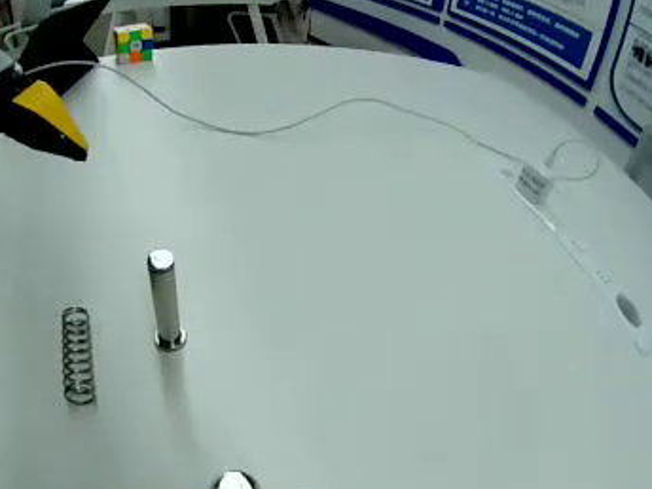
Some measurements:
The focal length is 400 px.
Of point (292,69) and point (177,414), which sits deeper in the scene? The farther one is point (292,69).
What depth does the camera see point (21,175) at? Looks like 27 centimetres.
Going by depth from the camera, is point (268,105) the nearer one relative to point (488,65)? Yes.
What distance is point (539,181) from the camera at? 39 centimetres or so.
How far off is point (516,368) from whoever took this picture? It's roughly 23 centimetres from the lens.
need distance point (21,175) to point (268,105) About 27 centimetres apart.
